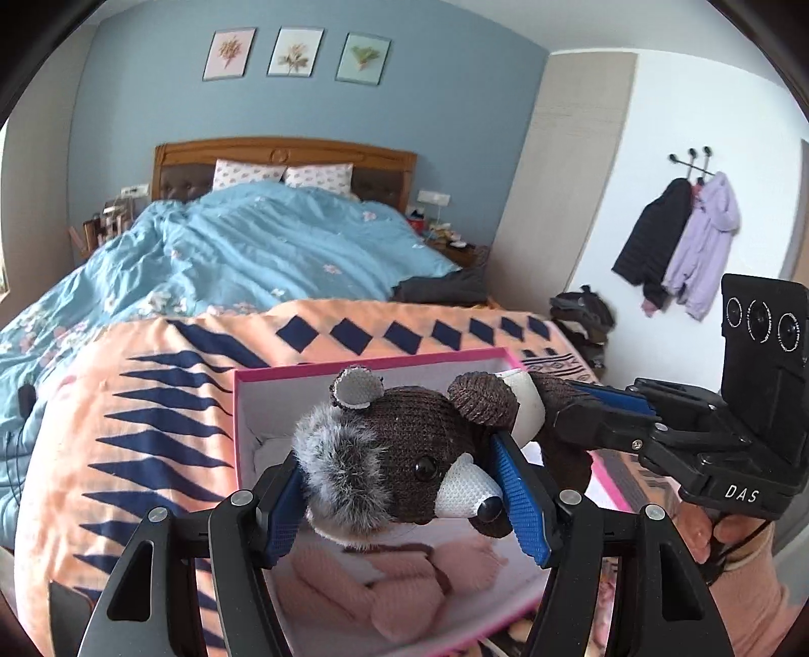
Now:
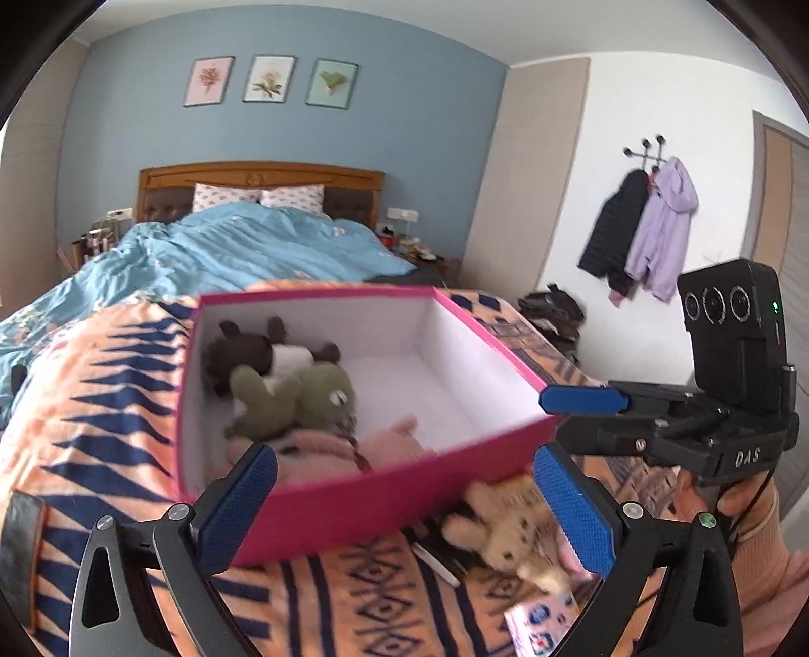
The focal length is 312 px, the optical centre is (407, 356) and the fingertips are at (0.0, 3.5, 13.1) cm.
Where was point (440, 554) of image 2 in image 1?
[502, 644]
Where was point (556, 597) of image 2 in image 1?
out of view
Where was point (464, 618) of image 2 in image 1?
out of view
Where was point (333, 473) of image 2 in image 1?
[418, 600]
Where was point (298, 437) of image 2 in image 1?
[373, 561]
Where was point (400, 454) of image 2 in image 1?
[481, 573]
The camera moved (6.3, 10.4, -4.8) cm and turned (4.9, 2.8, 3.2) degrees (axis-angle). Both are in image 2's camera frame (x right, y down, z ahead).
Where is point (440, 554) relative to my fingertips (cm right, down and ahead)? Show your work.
In image 1: (502, 644)
Lens distortion: too large to triangulate
Depth ≈ 20.0 cm
Right of the camera ≈ 2.5 cm
Down from the camera ≈ 15.0 cm
From the fingertips = (right, down, depth) - fingertips = (2.5, 15.0, 20.0) - (0.0, 3.5, 13.1) = (2.5, 11.5, 6.9) cm
If I closed now, would that point be between the fingertips? no
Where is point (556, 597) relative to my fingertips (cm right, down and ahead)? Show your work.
In image 1: out of view, so can't triangulate
Depth ≈ 16.3 cm
Right of the camera ≈ 11.4 cm
Down from the camera ≈ 18.4 cm
From the fingertips = (right, down, depth) - fingertips = (11.4, 18.4, 16.3) - (0.0, 3.5, 13.1) = (11.4, 14.9, 3.2) cm
If I closed now, would that point be between the fingertips? no
